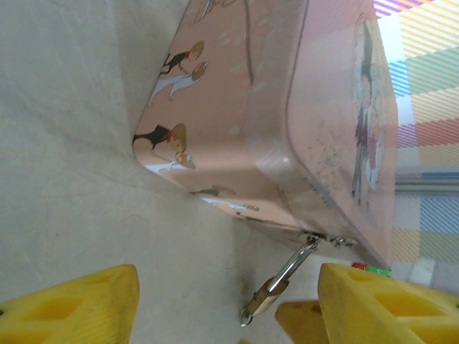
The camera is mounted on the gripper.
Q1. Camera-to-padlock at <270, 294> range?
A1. Looks like 0.199 m.

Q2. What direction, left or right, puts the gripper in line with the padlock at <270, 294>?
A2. My answer: right.

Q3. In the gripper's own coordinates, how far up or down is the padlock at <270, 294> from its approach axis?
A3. A correction of 0.092 m down.

